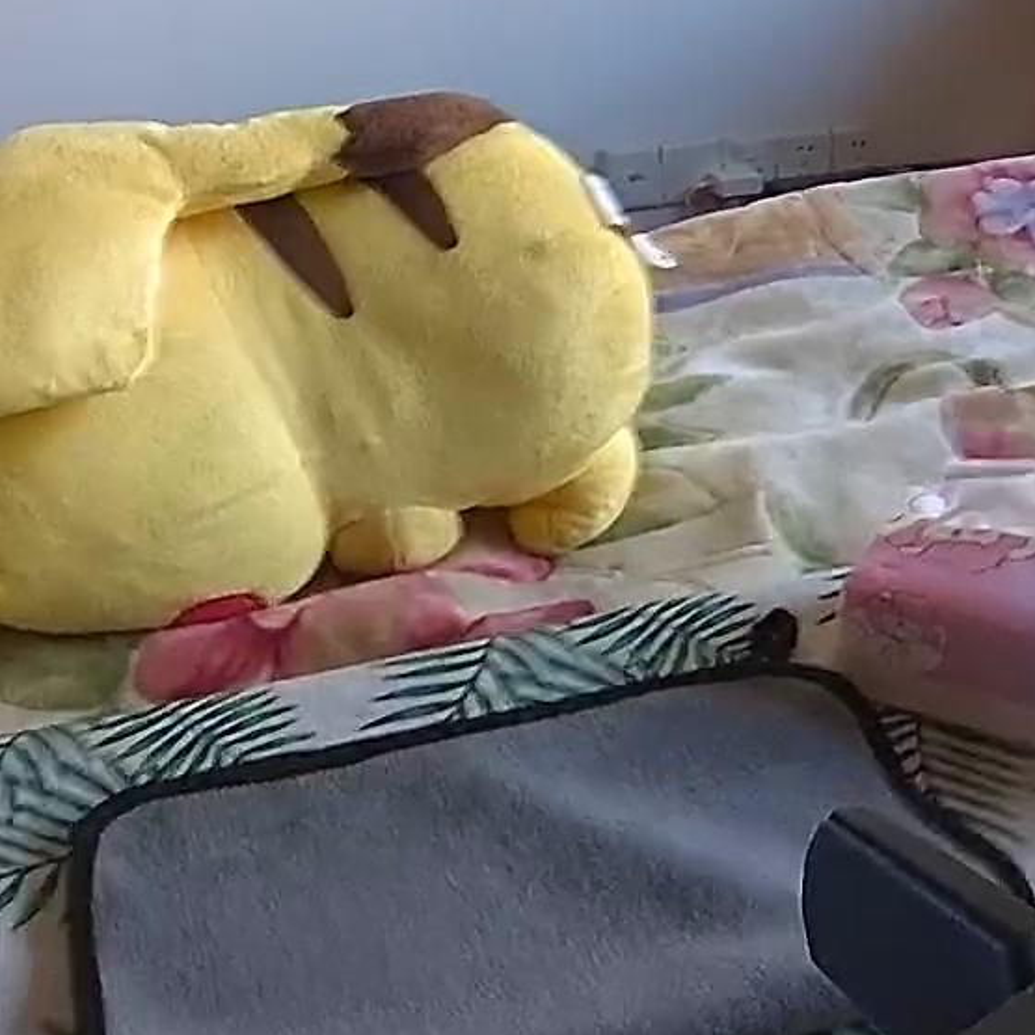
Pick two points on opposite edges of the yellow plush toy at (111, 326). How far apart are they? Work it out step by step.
Actual size ≈ 22.1 cm
Edge pixels: (54, 128), (193, 603)
Size in the image = √((193 - 54)² + (603 - 128)²) = 495 px
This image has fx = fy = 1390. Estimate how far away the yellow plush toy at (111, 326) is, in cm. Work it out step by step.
Distance = focal length · actual size / size in the image = 1390 · 22.1 / 495 = 62.1 cm
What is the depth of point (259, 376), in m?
0.610
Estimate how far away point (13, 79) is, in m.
1.496
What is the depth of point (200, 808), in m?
0.480
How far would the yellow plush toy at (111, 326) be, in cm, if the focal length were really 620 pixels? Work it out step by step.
Distance = focal length · actual size / size in the image = 620 · 22.1 / 495 = 27.7 cm
